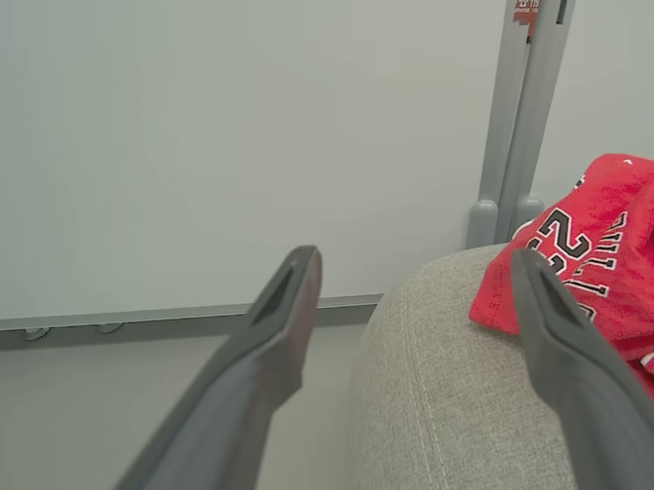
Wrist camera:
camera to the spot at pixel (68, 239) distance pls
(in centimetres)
64.3 centimetres
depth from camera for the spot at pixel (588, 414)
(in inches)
2.6 inches
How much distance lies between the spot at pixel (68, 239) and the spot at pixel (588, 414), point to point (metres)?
0.679 metres
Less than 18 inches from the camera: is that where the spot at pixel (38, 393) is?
No
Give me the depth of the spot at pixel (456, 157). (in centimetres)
58.9 centimetres
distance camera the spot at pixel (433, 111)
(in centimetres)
55.3 centimetres
